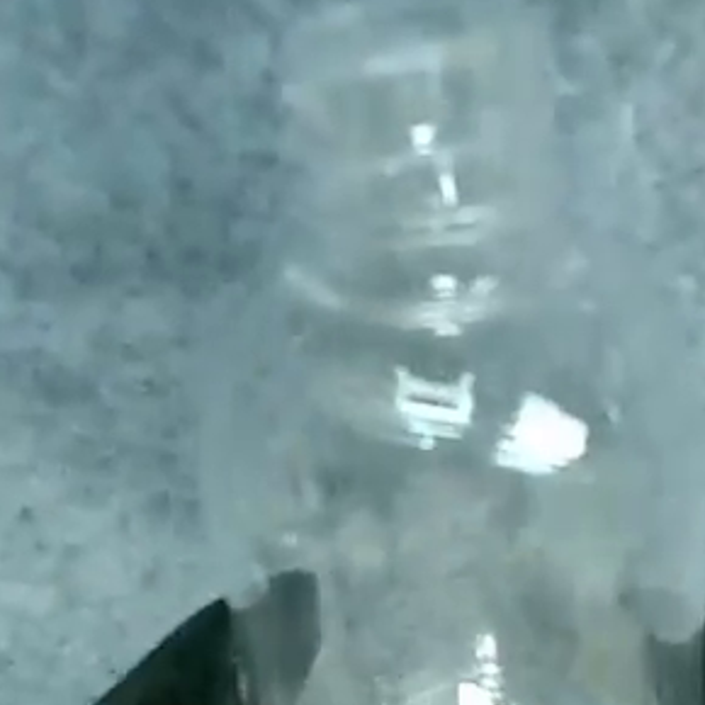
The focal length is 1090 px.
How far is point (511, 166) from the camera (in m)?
0.103
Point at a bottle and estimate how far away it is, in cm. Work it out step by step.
Position in the image: (463, 470)
Edge pixels: (232, 503), (699, 485)
Span in pixels = √((699 − 232)² + (503 − 485)²) = 467 px
Real span ≈ 5.1 cm
Distance from the camera = focal length × real span ÷ span in pixels = 1090 × 5.1 ÷ 467 = 11.9 cm
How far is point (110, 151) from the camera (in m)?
0.109
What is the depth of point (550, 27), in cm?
10.2
